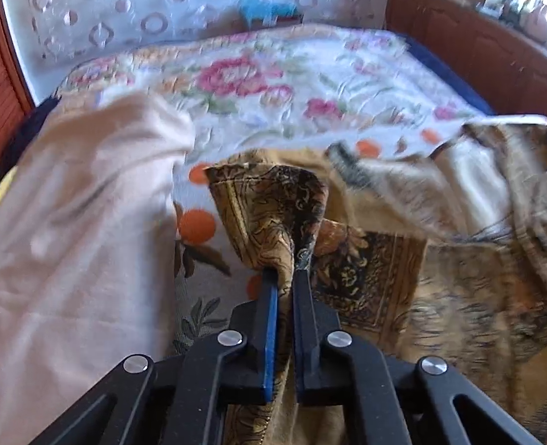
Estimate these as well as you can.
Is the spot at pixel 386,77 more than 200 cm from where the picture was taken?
No.
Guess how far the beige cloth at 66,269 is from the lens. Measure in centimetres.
10.9 cm.
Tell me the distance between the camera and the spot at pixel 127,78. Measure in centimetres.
78.9 cm.
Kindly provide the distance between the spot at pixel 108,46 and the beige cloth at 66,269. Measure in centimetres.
179.0 cm.
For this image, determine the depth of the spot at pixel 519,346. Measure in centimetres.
12.3 cm.
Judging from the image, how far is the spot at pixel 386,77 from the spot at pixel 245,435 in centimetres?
98.2 cm.
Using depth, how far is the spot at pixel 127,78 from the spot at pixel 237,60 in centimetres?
35.8 cm.
